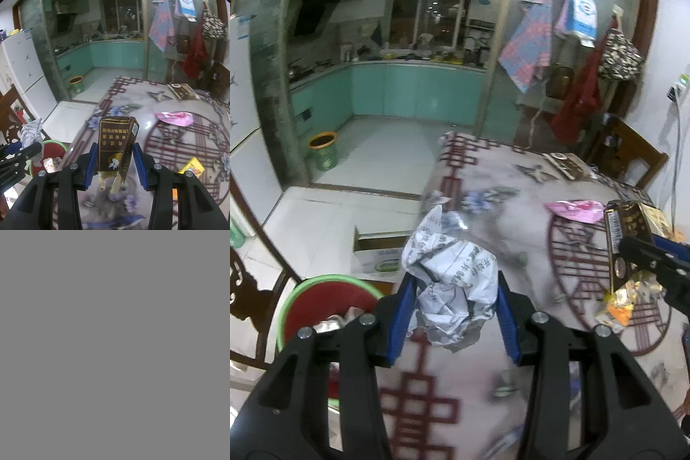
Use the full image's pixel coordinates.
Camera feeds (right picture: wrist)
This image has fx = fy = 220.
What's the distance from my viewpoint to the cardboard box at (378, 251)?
Around 96.4 centimeters.
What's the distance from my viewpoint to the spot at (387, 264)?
Its depth is about 105.3 centimeters.
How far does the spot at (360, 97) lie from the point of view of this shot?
The spot at (360, 97) sits about 208.0 centimeters away.
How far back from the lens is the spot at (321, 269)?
The spot at (321, 269) sits about 102.8 centimeters away.
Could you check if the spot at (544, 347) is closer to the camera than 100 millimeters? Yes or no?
Yes.
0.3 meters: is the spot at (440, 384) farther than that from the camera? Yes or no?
No.
